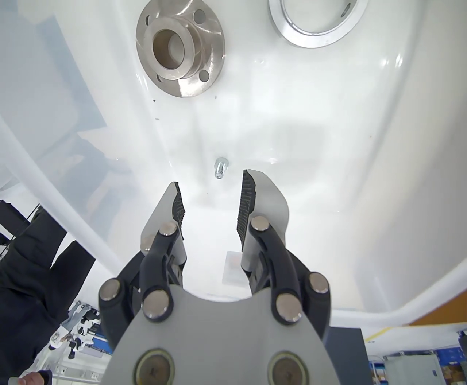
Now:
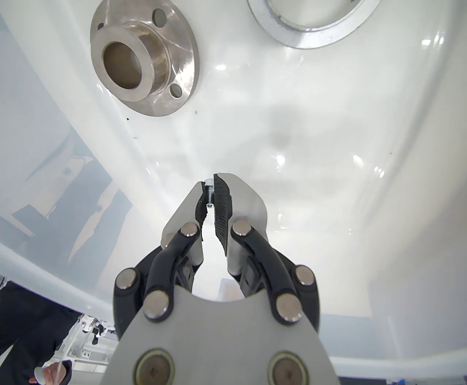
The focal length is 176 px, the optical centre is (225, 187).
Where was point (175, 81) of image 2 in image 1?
[204, 67]
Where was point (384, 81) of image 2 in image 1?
[365, 76]
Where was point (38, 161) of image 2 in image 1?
[51, 143]
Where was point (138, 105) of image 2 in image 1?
[171, 85]
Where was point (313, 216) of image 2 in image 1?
[308, 197]
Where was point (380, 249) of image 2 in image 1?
[366, 231]
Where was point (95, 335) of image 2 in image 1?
[72, 349]
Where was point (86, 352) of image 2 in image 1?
[61, 368]
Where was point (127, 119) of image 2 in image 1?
[154, 100]
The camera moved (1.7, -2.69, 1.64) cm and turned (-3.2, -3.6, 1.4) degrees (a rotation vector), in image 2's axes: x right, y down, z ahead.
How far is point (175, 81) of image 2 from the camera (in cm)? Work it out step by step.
Match in image 1: (204, 67)
Lens distortion: small
With the camera's turn undone = (204, 67) rotated by (3.2, 3.6, -1.4) degrees = (211, 53)
Disparity in x = 211 - 175 = 36 px
Pixels from centre = 211 - 225 = -14 px
Depth = (focal length * move right - pixels from centre * move ahead) / disparity = (176 * 1.7 - (-14) * 1.64) / 36 = (299.2 - (-22.96)) / 36 = 322.16 / 36 = 8.9 cm
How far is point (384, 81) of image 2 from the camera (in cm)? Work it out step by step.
Match in image 1: (365, 76)
Lens distortion: too large to triangulate
Estimated depth: about 7.4 cm
